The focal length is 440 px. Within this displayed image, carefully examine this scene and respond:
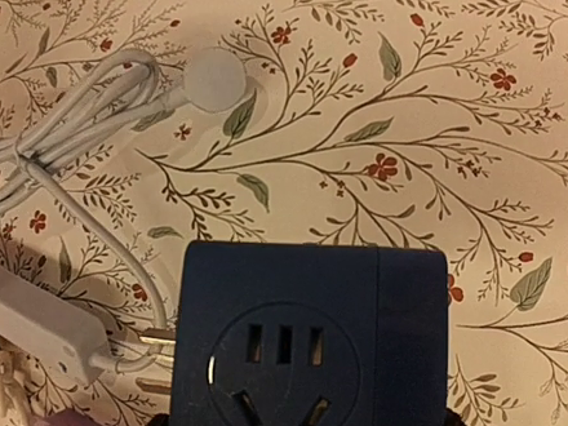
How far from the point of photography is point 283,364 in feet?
0.28

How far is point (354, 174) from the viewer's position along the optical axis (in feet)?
0.79

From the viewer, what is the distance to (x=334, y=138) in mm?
247

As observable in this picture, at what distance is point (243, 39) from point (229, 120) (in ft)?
0.18

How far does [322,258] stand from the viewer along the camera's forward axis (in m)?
0.09

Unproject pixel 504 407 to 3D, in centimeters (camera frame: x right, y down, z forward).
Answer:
(12.1, 10.8, 20.7)

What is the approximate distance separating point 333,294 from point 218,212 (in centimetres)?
17.6

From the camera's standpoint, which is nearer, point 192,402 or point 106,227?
point 192,402

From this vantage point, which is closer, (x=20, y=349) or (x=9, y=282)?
(x=9, y=282)

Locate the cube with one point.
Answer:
(283, 328)

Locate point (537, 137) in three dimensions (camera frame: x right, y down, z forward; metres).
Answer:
(0.144, -0.043, 0.219)

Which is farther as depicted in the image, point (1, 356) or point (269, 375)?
point (1, 356)

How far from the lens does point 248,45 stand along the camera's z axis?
0.27 meters

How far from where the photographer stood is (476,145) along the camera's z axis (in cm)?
22.8

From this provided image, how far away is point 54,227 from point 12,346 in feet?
0.34

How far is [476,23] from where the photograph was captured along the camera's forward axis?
9.23 inches

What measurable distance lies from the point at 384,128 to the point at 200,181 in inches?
4.43

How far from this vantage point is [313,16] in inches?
10.21
